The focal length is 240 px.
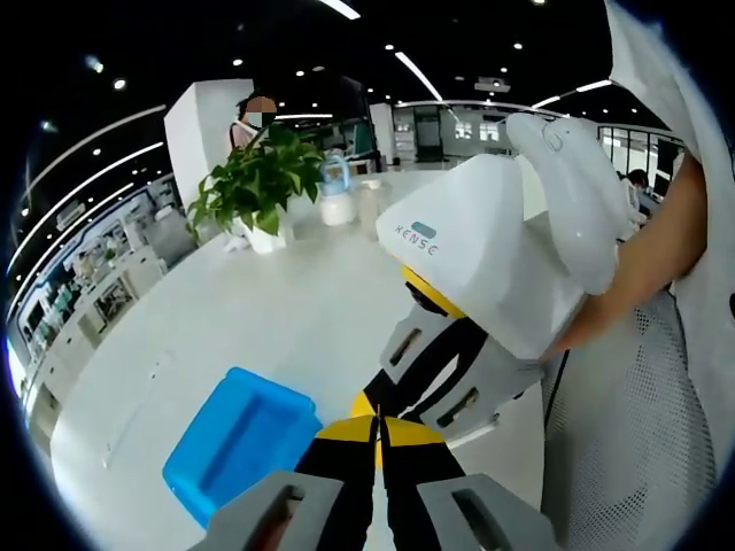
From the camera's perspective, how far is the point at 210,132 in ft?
5.684

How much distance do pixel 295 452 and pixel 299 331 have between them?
0.668ft

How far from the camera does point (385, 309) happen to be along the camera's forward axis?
14.41 inches

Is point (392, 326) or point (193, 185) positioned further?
point (193, 185)

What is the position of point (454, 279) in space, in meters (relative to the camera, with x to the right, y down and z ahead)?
(0.019, -0.004, 0.061)

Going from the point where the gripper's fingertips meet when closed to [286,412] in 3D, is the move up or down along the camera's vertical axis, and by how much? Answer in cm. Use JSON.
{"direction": "down", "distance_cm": 7.6}

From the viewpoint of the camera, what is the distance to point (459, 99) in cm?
395.8

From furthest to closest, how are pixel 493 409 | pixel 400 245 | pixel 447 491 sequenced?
pixel 493 409 > pixel 400 245 > pixel 447 491

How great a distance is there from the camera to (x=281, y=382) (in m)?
0.280

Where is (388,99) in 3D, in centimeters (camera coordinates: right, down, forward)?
(21.8, -452.7, 420.3)

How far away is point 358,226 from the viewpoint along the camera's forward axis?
0.658m

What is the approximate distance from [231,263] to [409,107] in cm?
573.5

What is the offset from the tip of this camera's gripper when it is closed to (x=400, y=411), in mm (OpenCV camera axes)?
(10, 18, 32)

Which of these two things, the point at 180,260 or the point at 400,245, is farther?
the point at 180,260

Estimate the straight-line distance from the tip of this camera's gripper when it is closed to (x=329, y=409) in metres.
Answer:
0.155

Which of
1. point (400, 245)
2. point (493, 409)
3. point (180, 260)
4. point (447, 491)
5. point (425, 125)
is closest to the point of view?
point (447, 491)

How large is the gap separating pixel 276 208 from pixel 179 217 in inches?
91.25

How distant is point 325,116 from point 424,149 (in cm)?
237.1

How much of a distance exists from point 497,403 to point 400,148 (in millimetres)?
5960

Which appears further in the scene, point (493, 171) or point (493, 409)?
point (493, 409)

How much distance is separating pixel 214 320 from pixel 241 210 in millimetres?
264

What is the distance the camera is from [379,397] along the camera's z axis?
148mm

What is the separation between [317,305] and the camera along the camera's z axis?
1.304 feet

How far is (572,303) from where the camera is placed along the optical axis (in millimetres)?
62

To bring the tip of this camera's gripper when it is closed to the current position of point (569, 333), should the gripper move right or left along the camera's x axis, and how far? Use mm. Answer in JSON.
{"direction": "right", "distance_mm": 81}

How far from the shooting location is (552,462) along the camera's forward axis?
5.79 inches

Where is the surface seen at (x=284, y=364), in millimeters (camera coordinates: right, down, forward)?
(-130, 93, 303)
